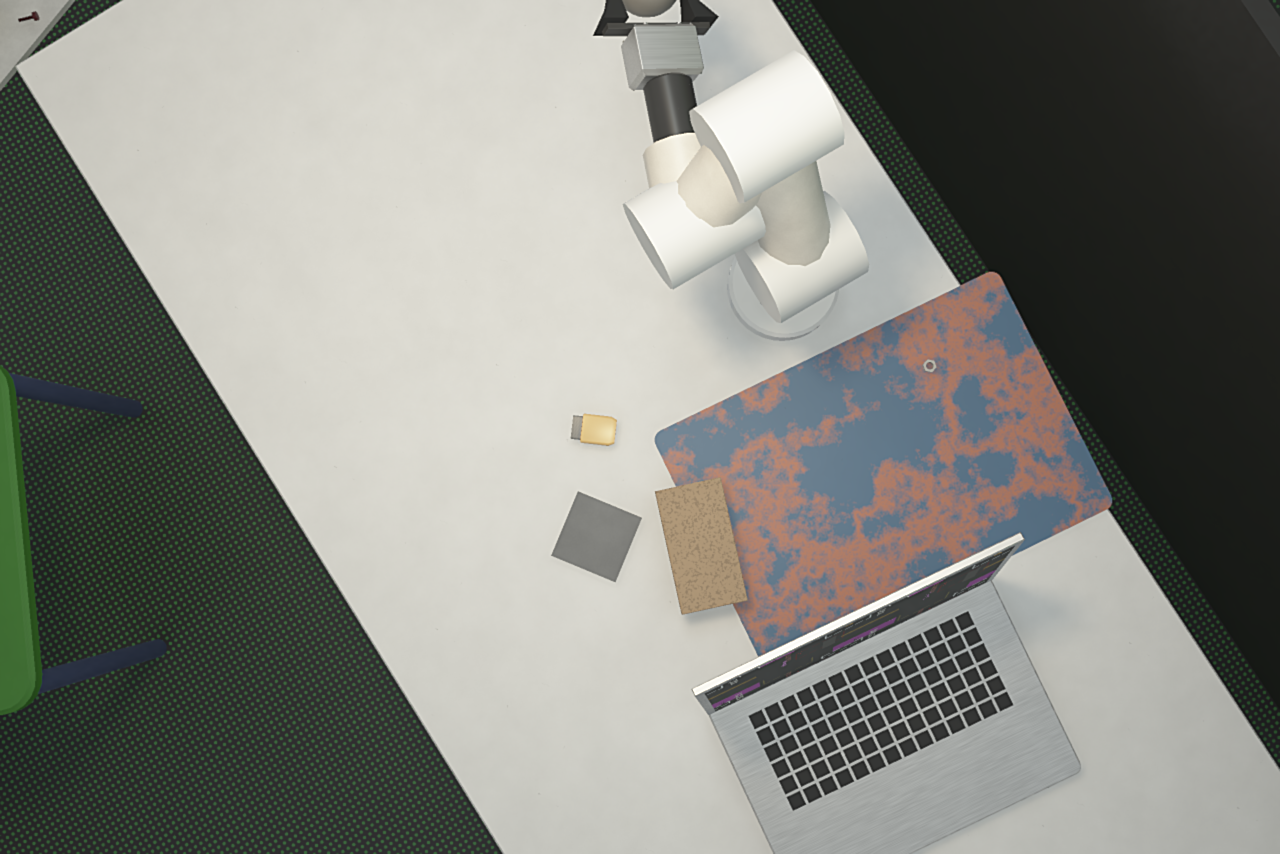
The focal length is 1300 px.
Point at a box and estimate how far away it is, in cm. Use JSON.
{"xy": [701, 546], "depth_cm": 138.8}
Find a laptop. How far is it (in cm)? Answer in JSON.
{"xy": [893, 720], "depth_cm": 139.6}
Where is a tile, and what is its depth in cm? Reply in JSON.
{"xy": [596, 536], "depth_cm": 141.7}
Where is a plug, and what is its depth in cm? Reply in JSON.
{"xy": [594, 429], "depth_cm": 141.7}
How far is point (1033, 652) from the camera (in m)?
1.413
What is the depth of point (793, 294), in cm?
123.1
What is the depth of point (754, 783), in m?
1.393
